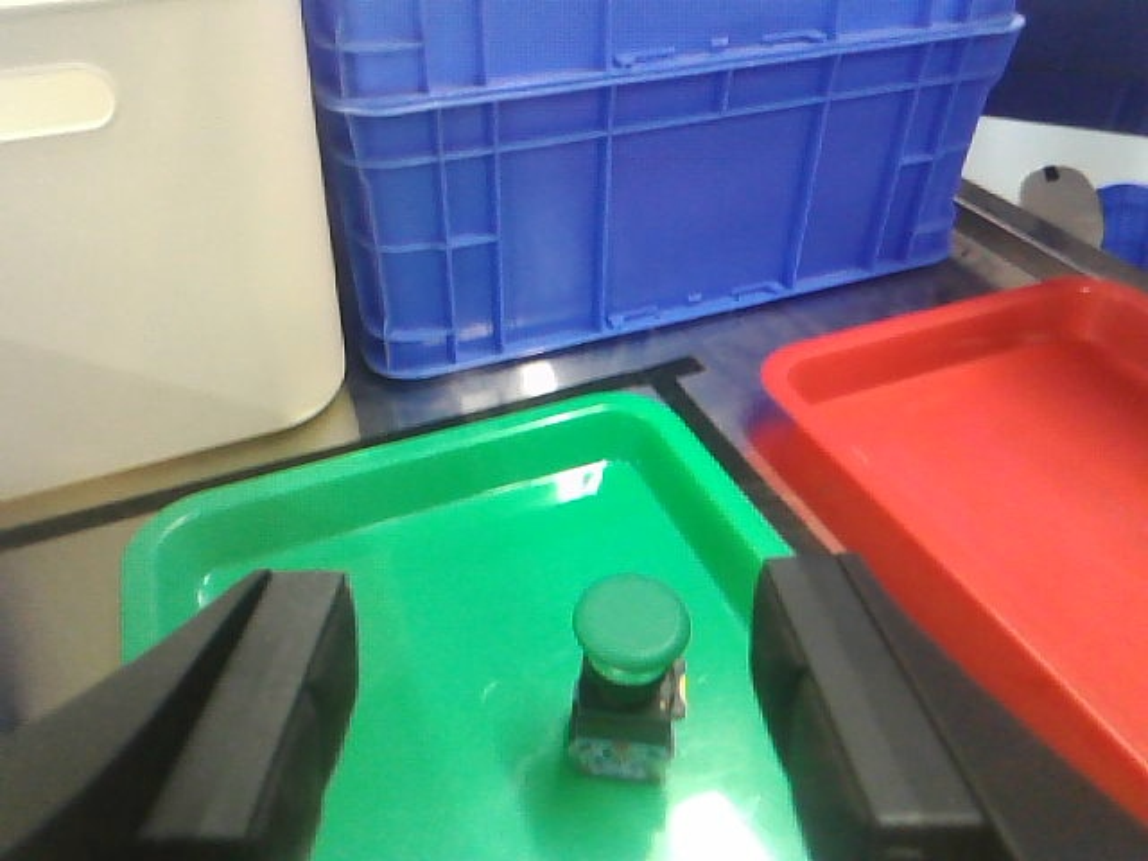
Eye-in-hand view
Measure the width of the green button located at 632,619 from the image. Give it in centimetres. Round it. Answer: 4 centimetres
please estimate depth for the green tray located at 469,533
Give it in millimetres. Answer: 411 millimetres
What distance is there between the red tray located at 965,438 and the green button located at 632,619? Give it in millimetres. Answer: 270 millimetres
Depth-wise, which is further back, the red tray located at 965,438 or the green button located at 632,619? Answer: the red tray
